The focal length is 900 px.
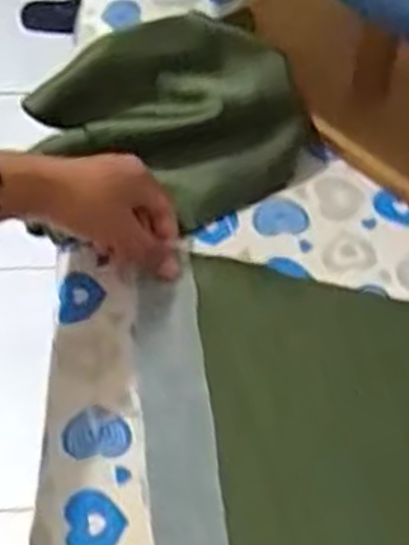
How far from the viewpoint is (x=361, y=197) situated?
673mm

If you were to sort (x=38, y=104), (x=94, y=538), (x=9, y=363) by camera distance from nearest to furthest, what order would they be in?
(x=94, y=538) < (x=38, y=104) < (x=9, y=363)

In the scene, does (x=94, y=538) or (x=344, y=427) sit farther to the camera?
(x=344, y=427)

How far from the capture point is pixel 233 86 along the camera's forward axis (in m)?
0.652

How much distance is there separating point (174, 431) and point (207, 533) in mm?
63

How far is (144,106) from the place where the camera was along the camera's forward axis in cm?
64.9

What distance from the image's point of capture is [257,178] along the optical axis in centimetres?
66.7

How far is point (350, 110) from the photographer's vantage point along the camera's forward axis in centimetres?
68.3

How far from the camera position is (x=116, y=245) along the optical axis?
61.5 cm

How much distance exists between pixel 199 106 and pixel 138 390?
210 millimetres

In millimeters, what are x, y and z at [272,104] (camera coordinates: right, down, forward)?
(50, -123, 648)

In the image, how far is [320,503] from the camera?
2.412ft

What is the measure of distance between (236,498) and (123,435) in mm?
209

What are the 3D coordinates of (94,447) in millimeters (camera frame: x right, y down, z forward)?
(-67, 105, 568)

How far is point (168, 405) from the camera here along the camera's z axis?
57.4cm

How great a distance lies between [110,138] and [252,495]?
0.311 meters

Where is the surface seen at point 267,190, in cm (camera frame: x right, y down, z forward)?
(4.8, -6.1, 67.0)

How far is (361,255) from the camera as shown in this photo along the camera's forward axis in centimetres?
64.5

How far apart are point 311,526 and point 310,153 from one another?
297 millimetres

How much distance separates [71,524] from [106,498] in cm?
2.4

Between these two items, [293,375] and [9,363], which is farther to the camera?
[9,363]

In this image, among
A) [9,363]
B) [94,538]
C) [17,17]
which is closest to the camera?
[94,538]

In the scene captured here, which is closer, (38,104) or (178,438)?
(178,438)
